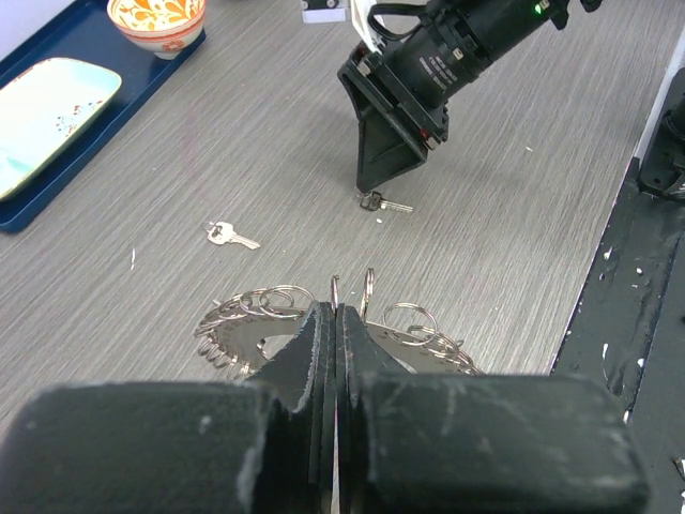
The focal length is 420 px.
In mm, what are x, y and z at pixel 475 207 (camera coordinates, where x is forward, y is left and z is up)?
(411, -129, 51)

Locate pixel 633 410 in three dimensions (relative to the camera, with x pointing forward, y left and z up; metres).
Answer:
(0.313, -0.218, -0.114)

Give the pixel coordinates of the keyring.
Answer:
(241, 327)

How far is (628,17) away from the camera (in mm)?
546

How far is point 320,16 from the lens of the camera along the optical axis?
301mm

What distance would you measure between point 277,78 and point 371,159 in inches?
8.85

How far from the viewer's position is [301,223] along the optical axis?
40.9cm

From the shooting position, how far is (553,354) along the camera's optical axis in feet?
1.11

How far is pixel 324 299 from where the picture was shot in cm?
36.9

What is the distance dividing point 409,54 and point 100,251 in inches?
13.08

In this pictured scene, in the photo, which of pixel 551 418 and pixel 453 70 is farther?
pixel 453 70

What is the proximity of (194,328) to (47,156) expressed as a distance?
25.0cm

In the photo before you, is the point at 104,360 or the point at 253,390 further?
the point at 104,360

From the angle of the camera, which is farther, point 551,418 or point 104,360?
point 104,360

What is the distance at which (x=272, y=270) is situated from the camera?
0.39 meters

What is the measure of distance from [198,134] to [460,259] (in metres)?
0.32

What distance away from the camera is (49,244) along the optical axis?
0.41m

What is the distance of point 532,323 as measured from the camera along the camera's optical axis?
35.2 cm
